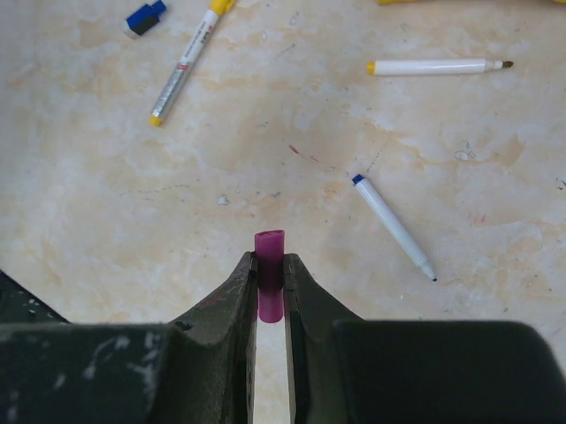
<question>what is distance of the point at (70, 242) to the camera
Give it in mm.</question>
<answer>Approximately 311 mm.</answer>
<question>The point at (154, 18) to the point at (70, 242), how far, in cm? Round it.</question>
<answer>Estimated: 21 cm.</answer>
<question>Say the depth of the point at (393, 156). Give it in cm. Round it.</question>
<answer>Depth: 23 cm.</answer>
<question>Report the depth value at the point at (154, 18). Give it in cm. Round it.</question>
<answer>About 28 cm.</answer>
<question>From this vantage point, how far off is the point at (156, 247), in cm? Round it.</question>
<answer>Maybe 29 cm.</answer>
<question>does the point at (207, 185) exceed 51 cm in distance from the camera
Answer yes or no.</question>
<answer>No</answer>
